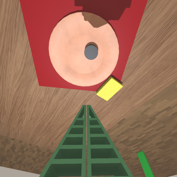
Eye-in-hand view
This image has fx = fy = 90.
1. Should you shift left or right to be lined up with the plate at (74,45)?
left
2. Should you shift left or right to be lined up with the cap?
right
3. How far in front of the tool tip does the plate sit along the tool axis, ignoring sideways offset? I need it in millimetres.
280 millimetres
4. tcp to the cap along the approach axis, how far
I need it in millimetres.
252 millimetres
